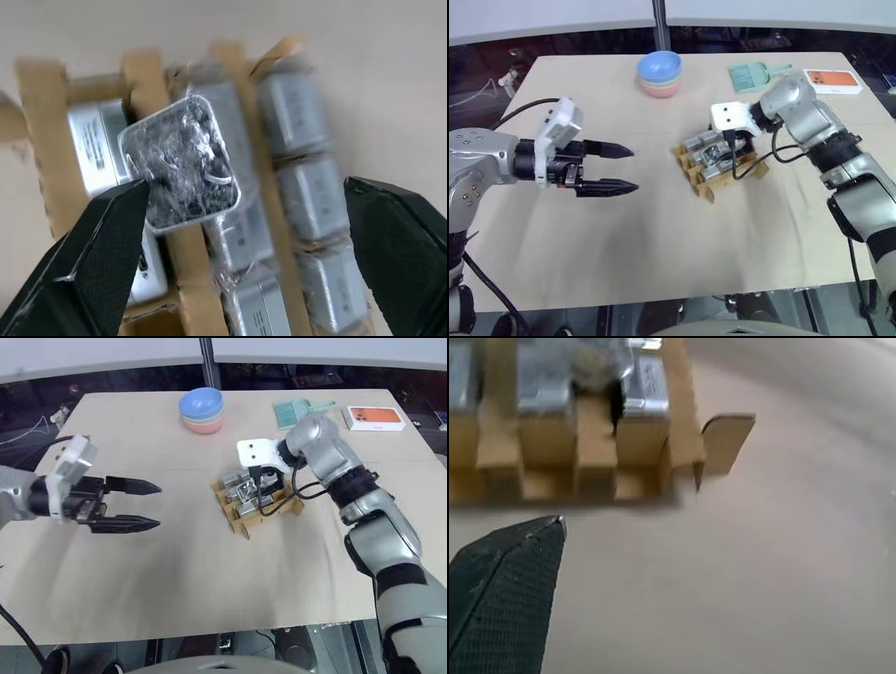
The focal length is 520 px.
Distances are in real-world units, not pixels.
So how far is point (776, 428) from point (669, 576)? Approximately 126 millimetres.
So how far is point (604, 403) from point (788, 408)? Approximately 144 millimetres.
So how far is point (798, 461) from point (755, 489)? Approximately 38 millimetres.
